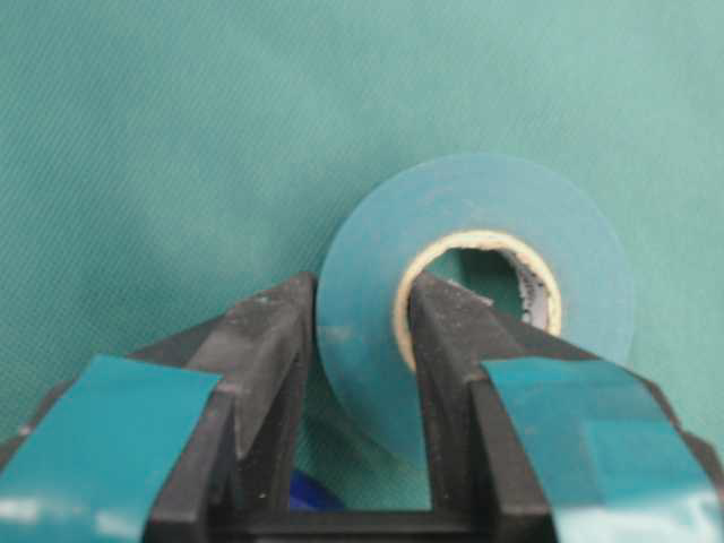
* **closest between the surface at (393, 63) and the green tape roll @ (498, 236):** The green tape roll @ (498, 236)
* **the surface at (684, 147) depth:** 18.1 cm
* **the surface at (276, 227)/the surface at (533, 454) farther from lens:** The surface at (276, 227)
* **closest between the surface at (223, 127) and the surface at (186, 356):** The surface at (186, 356)
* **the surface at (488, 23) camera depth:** 17.5 cm
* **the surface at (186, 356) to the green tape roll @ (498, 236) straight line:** 7.1 cm
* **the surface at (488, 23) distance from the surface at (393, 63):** 2.5 cm
